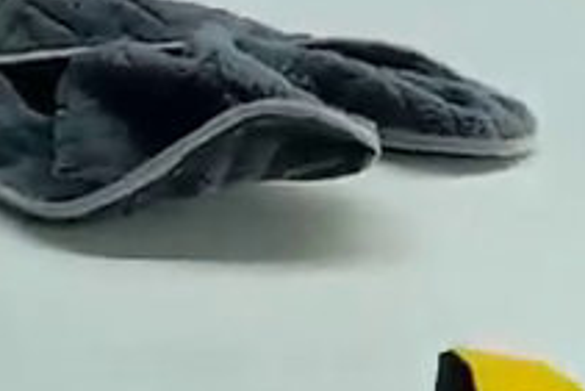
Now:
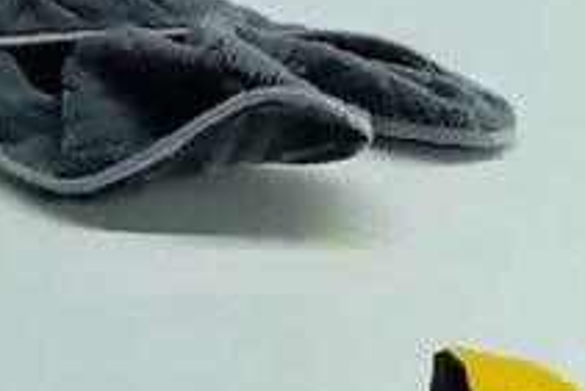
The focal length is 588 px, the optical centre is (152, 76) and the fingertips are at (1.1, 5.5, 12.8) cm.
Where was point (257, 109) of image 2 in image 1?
[254, 123]
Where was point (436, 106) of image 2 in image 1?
[450, 114]
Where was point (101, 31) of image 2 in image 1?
[95, 47]
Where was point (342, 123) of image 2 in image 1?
[346, 135]
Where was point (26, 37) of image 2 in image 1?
[19, 55]
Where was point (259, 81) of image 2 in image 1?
[256, 94]
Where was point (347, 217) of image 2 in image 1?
[357, 234]
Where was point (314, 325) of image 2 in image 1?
[318, 350]
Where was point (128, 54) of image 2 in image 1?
[121, 68]
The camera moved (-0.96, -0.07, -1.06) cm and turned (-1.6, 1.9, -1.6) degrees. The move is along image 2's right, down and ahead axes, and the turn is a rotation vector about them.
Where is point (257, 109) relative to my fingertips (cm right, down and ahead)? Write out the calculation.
Same point in image 1: (254, 123)
Lens distortion: small
Without the rotation = (254, 123) rotated by (1.6, -1.9, 1.6) degrees = (233, 109)
Parallax in x = 233 - 257 = -24 px
Pixels from centre = 233 - 152 = 81 px
Depth = (focal length * move right - pixels from centre * move ahead) / parallax = (588 * (-0.96) - 81 * (-1.06)) / (-24) = (-564.48 - (-85.86)) / (-24) = -478.62 / (-24) = 19.9 cm
Right of the camera = (x - centre x) * depth / focal length = (257 - 152) * 19.9 / 588 = 3.6 cm
Down from the camera = (y - centre y) * depth / focal length = (109 - 76) * 19.9 / 588 = 1.1 cm
From the fingertips = (right, down, depth) - fingertips = (3.6, 1.1, 19.9) - (1.1, 5.5, 12.8) = (2.5, -4.4, 7.1) cm
Between the fingers? no
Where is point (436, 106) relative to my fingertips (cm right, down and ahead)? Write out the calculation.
Same point in image 1: (450, 114)
Lens distortion: too large to triangulate
Depth by eye ≈ 23.5 cm
Right of the camera ≈ 12.4 cm
Down from the camera ≈ 1.3 cm
From the fingertips = (right, down, depth) - fingertips = (12.4, 1.3, 23.5) - (1.1, 5.5, 12.8) = (11.3, -4.2, 10.7) cm
Between the fingers? no
